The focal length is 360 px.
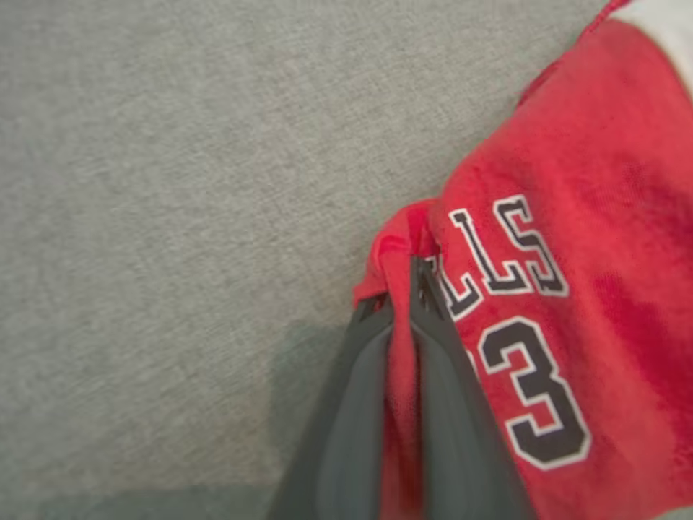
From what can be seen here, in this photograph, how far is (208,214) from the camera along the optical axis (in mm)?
118

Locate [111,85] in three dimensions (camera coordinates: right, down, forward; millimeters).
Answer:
(-80, -60, 126)

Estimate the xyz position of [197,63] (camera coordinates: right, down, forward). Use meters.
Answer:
(-0.054, -0.071, 0.131)

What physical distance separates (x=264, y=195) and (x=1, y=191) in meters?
0.08

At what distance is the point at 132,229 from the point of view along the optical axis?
0.379 feet

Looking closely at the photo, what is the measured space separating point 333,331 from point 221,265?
0.04 m

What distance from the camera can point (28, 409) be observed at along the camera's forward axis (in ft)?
0.34

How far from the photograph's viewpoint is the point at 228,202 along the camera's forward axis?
0.12 meters

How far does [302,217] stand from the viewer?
0.12 meters

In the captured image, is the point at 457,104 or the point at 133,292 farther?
the point at 457,104

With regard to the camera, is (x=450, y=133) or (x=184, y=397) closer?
(x=184, y=397)

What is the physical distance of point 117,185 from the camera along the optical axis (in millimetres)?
118

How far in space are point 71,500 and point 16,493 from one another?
0.01 meters

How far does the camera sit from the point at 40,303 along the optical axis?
109mm

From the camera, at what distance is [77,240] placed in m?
0.11

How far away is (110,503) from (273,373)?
5.4cm

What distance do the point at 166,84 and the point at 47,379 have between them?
0.10 m

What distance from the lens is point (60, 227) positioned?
114 millimetres

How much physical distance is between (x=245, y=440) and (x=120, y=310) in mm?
53

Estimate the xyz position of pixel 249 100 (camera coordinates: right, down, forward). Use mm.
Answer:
(-35, -58, 129)

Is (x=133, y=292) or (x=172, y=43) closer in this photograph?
(x=133, y=292)
